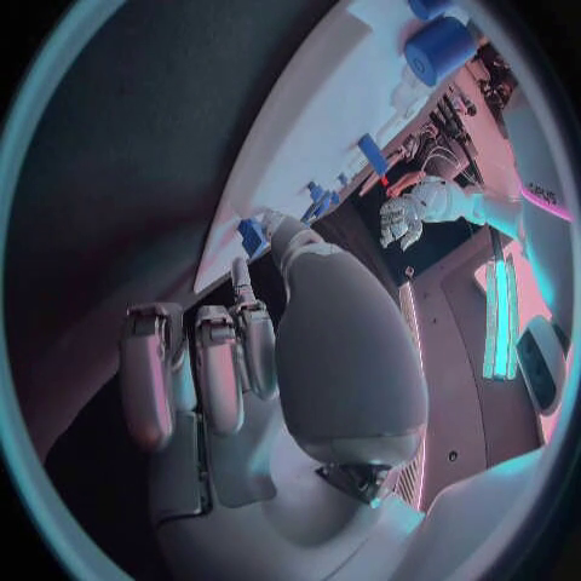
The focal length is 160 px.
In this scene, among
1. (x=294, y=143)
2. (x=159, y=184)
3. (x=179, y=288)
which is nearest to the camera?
(x=159, y=184)

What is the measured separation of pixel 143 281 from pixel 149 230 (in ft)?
0.14

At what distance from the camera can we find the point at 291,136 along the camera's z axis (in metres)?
0.07

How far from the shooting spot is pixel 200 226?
0.11 meters

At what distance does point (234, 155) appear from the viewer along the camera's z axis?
0.259ft

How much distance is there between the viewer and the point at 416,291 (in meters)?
2.22

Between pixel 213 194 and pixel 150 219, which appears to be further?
pixel 213 194

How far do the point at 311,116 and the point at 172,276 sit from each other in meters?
0.14

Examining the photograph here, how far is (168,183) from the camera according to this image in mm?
59

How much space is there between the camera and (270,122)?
65 mm

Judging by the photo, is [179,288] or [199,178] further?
[179,288]

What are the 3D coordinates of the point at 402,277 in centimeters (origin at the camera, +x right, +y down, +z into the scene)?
(214.7, -18.6, 255.7)

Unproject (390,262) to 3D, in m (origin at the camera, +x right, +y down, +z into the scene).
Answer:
(1.869, -0.406, 2.557)

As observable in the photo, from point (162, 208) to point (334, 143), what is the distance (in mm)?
127

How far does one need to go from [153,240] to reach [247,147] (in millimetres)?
69

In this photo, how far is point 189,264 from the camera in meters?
0.13

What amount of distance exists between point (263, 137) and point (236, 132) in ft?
0.05

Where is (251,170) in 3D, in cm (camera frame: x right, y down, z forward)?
(-2.0, -5.5, 8.3)

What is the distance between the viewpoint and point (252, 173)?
0.08m

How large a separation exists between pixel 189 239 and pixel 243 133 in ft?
0.23

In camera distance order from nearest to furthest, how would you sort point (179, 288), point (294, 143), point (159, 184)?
point (159, 184)
point (294, 143)
point (179, 288)

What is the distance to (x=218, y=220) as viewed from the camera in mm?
111
